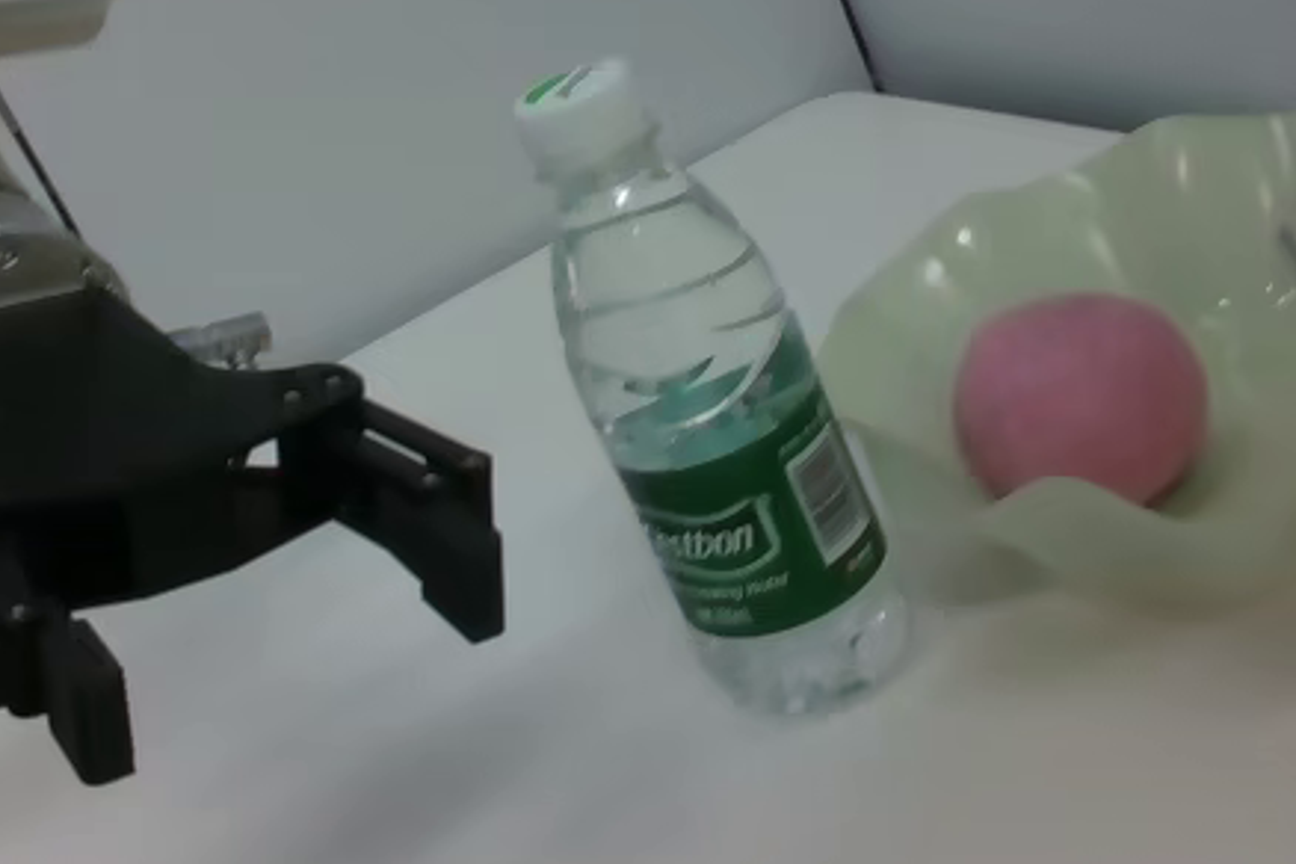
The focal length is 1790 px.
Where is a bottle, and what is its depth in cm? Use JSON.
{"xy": [720, 415], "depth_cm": 44.5}
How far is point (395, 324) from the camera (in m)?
0.891
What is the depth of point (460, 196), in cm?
89.1
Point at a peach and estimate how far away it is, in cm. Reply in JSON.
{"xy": [1075, 400], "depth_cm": 47.0}
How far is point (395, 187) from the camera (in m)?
0.878
